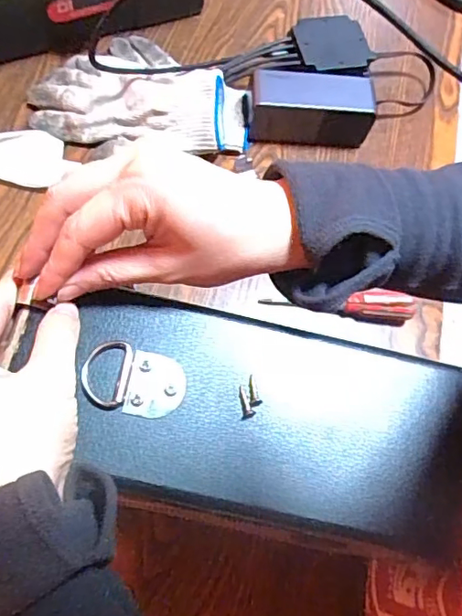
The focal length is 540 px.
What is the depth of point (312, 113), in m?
0.540
